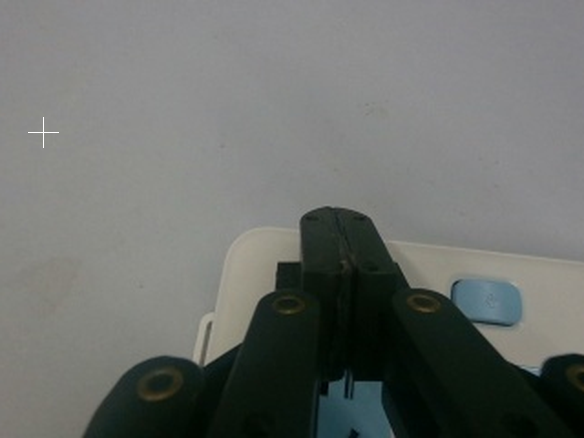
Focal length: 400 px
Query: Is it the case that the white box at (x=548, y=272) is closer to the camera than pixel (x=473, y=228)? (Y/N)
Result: Y.
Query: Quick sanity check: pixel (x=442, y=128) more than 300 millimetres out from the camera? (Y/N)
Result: N.
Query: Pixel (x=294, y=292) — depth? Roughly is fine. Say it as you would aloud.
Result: Seventy-five millimetres.
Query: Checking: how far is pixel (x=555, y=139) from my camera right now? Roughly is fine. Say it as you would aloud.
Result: One hundred fifty-seven millimetres.
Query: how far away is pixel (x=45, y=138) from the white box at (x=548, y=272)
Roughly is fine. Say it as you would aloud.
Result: One hundred eighty-nine millimetres.
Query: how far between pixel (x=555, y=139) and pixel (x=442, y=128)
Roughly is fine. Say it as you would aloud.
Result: Forty-five millimetres.
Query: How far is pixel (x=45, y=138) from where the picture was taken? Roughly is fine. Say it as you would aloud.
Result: One hundred sixty-five millimetres.
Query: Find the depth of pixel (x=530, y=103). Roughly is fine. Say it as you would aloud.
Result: One hundred sixty-four millimetres.
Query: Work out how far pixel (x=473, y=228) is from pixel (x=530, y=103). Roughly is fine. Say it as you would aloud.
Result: Sixty-four millimetres.
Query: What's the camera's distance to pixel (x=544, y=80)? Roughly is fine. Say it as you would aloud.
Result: One hundred sixty-seven millimetres.
